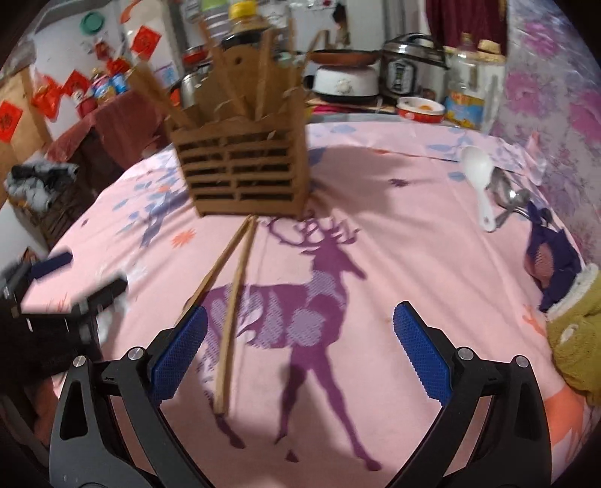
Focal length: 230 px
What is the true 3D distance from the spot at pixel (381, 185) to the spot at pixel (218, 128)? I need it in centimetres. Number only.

20.5

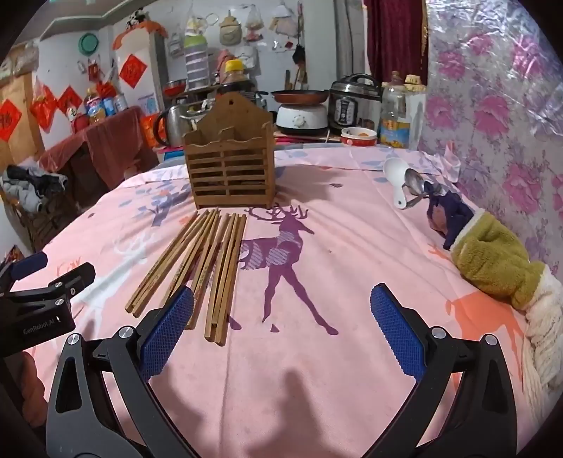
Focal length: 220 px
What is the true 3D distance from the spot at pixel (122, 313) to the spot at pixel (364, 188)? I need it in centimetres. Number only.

43.4

